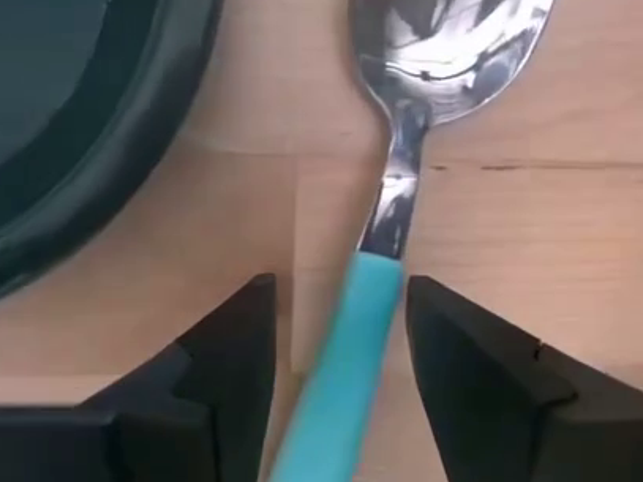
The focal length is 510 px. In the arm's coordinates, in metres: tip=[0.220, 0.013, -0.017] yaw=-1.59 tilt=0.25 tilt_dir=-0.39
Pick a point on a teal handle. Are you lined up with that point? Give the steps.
Teal handle: at (321, 446)
Where the gripper would land: (349, 301)
Gap right in the picture ≈ -0.007 m
Gap up in the picture ≈ -0.026 m
Picture right, in the arm's axes = (cos(yaw), sin(yaw)) = (cos(-1.59), sin(-1.59)) = (-0.019, -1.000)
Picture up, in the arm's axes = (-sin(yaw), cos(yaw)) = (1.000, -0.019)
Move = gap right × picture right + gap up × picture up = -0.007 × (-0.019, -1.000) + (-0.026) × (1.000, -0.019) = (-0.026, 0.007) m
New position = tip + move = (0.220, 0.013) + (-0.026, 0.007) = (0.194, 0.020) m
Length of the move = √((-0.026)² + 0.007²) = 0.027 m
Lined up (within 0.02 m)? 0.027 ≥ 0.02, so no
